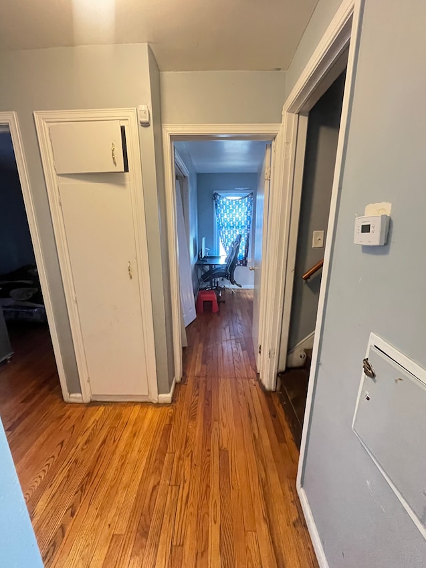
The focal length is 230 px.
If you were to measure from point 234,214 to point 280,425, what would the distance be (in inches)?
175

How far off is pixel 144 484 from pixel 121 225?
155 centimetres

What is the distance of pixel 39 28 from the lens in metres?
1.19

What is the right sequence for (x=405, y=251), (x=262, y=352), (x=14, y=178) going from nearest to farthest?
1. (x=405, y=251)
2. (x=262, y=352)
3. (x=14, y=178)

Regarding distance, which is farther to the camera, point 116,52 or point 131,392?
point 131,392

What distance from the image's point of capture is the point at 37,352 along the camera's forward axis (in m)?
2.61

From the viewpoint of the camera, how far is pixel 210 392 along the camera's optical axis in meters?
1.97

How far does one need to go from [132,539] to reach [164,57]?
259 centimetres

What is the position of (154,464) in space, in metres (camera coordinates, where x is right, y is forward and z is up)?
(-0.36, 1.38, -1.09)

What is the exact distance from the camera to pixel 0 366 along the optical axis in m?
2.35

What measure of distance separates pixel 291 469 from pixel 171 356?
1106mm

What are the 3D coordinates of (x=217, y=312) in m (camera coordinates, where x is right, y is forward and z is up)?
(0.08, 3.70, -0.46)

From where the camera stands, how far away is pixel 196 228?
4828 millimetres

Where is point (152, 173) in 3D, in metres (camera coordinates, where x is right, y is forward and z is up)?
(-0.38, 1.47, 0.71)

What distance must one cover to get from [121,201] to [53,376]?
1.84 m

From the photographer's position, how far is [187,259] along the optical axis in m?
3.20

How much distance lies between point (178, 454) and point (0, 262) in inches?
187

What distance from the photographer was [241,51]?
4.42 ft

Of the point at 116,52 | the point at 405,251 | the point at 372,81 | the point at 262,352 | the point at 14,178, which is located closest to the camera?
the point at 405,251

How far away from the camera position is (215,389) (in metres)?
2.01

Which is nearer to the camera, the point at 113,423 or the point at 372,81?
the point at 372,81

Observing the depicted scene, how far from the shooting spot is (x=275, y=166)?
160 cm
